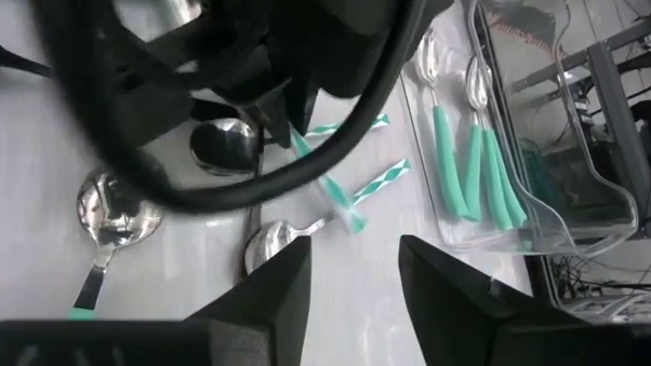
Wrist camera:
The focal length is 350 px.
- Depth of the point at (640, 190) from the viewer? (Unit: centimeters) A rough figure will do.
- approximately 192 centimeters
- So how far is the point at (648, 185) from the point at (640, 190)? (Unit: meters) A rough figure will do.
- approximately 0.12 meters
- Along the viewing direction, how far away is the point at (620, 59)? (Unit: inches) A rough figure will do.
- approximately 96 inches
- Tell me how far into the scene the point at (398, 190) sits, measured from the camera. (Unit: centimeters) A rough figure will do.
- approximately 30 centimeters
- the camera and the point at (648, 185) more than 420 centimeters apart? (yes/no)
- no
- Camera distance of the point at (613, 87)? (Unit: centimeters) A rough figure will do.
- approximately 220 centimeters
